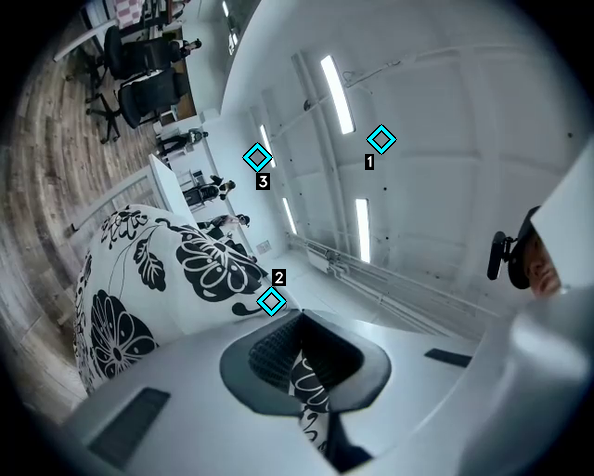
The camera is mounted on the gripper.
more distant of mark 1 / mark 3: mark 3
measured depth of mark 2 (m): 0.11
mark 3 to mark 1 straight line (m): 3.78
